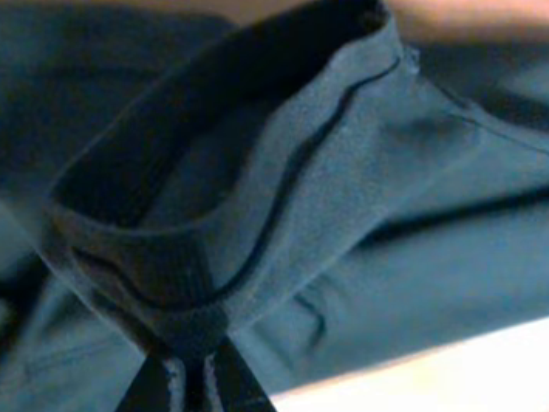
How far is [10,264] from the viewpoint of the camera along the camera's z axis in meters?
0.21

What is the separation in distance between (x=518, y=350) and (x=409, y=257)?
174 mm

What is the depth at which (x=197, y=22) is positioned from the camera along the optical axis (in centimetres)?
22.9

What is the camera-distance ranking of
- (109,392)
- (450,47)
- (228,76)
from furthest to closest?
(450,47) > (109,392) > (228,76)

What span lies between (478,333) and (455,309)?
0.04 metres

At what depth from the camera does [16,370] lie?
215mm

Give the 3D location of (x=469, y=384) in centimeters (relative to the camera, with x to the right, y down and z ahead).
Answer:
(14.8, 13.8, 42.4)

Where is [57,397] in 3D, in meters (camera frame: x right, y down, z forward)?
(-0.104, 0.092, 0.232)

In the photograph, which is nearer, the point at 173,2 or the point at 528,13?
the point at 173,2

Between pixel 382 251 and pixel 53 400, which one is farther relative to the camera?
pixel 382 251

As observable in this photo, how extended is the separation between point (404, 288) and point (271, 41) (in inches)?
7.73

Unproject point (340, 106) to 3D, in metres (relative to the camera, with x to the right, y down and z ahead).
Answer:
(0.030, -0.047, 0.243)

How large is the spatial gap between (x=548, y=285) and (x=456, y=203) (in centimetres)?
13.5

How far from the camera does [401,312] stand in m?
0.35

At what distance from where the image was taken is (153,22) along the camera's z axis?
0.22 metres

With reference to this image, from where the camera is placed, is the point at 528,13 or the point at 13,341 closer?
the point at 13,341

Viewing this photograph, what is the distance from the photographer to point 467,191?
1.133ft

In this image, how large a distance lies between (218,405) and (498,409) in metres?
0.46

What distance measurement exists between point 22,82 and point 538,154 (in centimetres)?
32.4

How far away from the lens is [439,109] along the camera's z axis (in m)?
0.30

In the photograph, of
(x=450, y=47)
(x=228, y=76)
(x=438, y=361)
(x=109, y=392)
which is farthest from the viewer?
(x=438, y=361)

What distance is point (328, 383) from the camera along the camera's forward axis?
0.35 metres

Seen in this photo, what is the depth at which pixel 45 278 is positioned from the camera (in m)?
0.22
